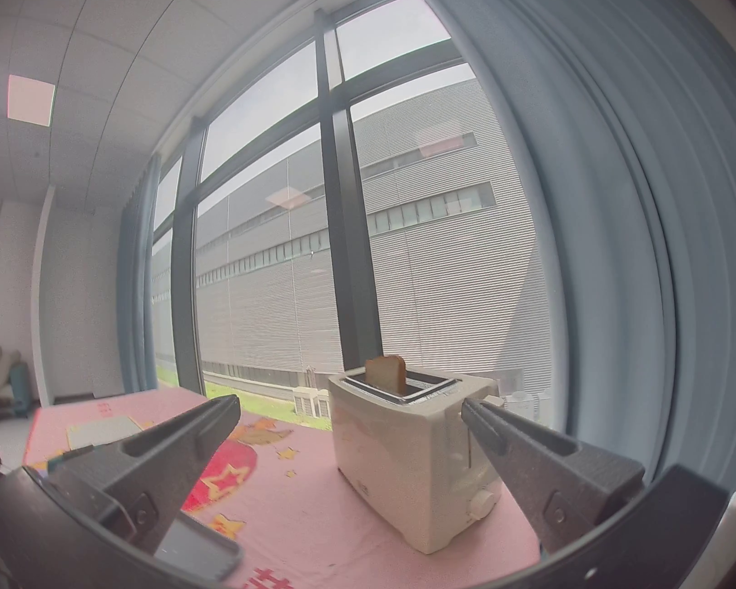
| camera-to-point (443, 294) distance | 0.685 m. |
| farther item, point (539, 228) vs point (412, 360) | Point (412, 360). |
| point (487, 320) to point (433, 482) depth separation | 0.464 m. |
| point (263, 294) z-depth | 1.061 m. |
